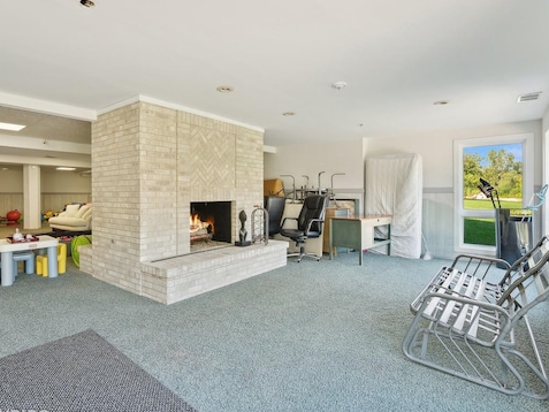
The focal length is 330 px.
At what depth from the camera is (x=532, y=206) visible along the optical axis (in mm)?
4830

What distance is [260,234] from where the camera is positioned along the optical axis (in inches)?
226

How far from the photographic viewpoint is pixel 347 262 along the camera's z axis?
5680 millimetres

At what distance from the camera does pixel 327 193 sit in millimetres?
6746

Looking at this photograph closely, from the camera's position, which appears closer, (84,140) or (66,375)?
(66,375)

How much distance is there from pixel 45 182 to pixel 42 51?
41.0 feet

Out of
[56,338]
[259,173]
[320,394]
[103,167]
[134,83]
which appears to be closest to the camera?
[320,394]

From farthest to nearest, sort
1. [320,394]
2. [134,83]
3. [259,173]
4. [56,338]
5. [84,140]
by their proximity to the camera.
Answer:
[84,140] > [259,173] > [134,83] > [56,338] > [320,394]

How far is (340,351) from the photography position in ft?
8.46

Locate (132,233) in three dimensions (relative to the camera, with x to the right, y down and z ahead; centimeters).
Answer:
(-176, 33, 395)

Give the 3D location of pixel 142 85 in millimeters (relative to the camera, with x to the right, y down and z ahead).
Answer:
(-1459, -1322, 3468)

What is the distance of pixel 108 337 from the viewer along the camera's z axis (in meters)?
2.70

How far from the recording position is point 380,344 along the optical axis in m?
2.71

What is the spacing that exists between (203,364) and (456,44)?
3.09m

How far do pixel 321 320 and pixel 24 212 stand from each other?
1052 cm

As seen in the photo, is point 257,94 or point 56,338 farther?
point 257,94

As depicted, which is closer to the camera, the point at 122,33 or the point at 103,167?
the point at 122,33

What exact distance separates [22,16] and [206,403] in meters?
2.72

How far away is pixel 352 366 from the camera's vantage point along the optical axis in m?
2.37

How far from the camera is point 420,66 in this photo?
3.07 metres

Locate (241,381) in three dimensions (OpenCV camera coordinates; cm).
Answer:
(-22, 113, 214)

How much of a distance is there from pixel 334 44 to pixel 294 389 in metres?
2.49

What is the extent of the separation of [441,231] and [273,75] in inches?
185
